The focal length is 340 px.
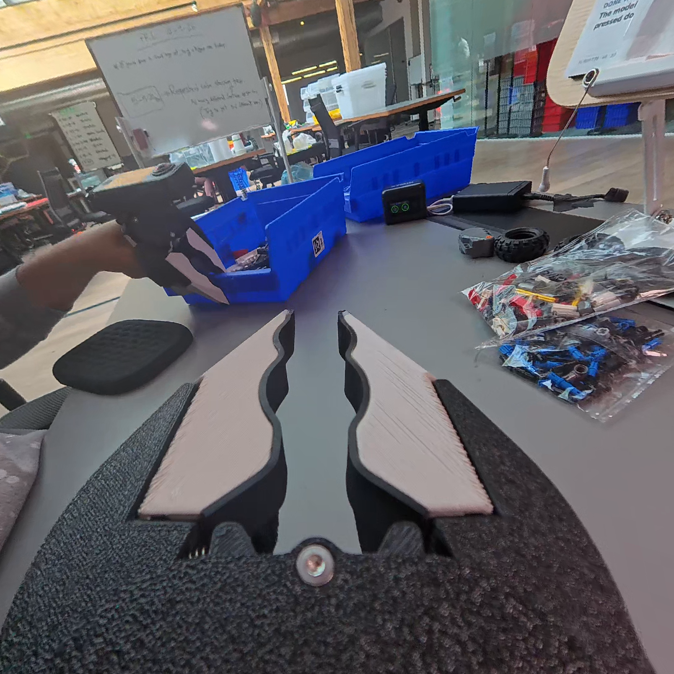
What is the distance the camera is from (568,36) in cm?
34.8

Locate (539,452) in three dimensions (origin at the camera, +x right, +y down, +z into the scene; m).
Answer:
(0.120, 0.070, 0.208)

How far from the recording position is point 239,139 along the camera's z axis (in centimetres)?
267.7

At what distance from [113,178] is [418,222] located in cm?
46.1

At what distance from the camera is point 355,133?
327.2 cm

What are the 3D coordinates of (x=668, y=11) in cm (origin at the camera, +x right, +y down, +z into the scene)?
(24.0, -23.8, 27.0)

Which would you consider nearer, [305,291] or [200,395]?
[200,395]

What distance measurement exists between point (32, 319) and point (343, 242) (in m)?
0.48

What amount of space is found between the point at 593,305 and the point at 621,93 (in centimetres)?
18.2

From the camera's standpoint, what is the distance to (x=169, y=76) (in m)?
2.00

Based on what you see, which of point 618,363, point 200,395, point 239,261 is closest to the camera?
point 200,395

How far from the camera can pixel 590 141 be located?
3.70 m

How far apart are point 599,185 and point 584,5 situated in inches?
111.25

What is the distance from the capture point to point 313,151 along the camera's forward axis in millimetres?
2699

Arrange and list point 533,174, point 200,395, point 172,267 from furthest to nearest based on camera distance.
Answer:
point 533,174 → point 172,267 → point 200,395

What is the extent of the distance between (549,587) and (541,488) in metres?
0.02

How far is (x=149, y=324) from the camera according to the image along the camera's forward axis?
1.479 ft

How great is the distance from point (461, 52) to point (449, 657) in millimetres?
6656

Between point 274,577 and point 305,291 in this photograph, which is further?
point 305,291

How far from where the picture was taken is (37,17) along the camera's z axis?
193.13 inches

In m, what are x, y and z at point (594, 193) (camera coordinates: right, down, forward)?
(1.730, -0.972, 2.432)

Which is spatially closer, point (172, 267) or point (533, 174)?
point (172, 267)

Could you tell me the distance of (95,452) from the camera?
0.29m
